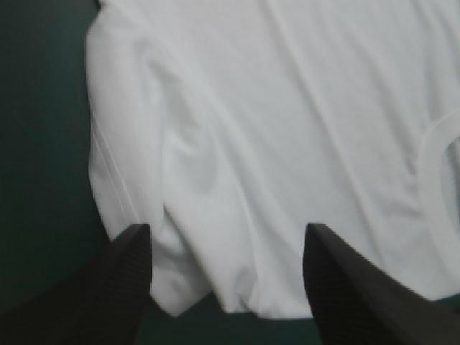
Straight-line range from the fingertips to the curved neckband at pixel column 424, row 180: 239 mm.
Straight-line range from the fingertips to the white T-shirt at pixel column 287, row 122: 163 mm.
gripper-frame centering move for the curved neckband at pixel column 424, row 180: Right: 163 mm; down: 53 mm.
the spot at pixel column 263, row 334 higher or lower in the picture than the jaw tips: Lower.
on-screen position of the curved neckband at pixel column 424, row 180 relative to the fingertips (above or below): Above.
